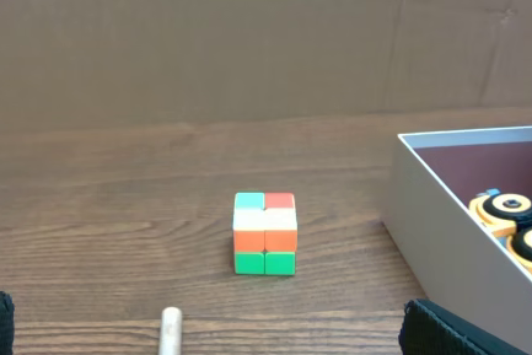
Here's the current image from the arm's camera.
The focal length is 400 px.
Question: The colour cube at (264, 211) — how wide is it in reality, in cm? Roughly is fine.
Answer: 5 centimeters

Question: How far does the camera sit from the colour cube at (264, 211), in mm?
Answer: 321 millimeters

